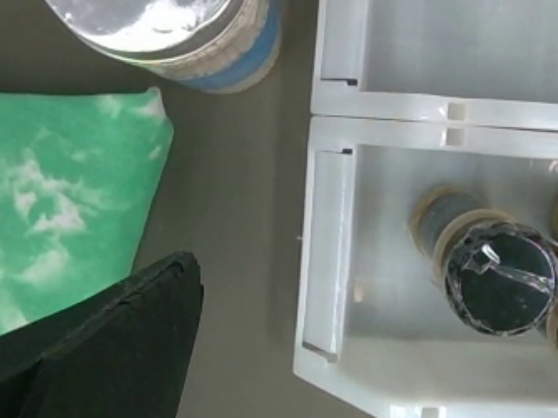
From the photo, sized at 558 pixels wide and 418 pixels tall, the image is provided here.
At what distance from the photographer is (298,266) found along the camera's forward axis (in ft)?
1.087

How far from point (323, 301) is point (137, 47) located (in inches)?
6.04

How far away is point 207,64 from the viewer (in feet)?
0.702

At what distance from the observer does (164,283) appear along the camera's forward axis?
133 millimetres

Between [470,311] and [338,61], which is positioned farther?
[338,61]

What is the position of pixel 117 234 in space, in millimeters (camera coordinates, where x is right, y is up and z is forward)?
(-67, -11, 292)

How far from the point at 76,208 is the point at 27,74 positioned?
8.4 centimetres

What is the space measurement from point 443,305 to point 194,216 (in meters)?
0.133

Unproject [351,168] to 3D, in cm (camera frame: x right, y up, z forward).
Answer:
(3.1, 1.8, 27.9)

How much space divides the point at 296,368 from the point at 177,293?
176 millimetres

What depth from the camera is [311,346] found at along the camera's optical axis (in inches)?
11.81

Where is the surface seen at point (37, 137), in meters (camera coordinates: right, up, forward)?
(-0.097, 0.029, 0.282)

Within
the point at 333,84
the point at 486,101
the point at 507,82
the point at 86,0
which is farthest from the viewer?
the point at 507,82

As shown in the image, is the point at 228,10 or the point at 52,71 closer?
the point at 228,10

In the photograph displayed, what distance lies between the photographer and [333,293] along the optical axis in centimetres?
28.9

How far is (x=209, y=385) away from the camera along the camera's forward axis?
0.340 meters

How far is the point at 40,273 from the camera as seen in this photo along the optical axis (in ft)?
0.976

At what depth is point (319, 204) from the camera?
290 mm

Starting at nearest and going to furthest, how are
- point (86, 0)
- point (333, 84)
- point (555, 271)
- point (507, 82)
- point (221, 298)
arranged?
point (86, 0), point (555, 271), point (333, 84), point (507, 82), point (221, 298)

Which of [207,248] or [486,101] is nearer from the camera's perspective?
[486,101]

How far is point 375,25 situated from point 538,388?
18.4 centimetres

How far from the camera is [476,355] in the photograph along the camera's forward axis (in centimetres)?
31.1

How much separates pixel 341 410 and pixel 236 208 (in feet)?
0.383
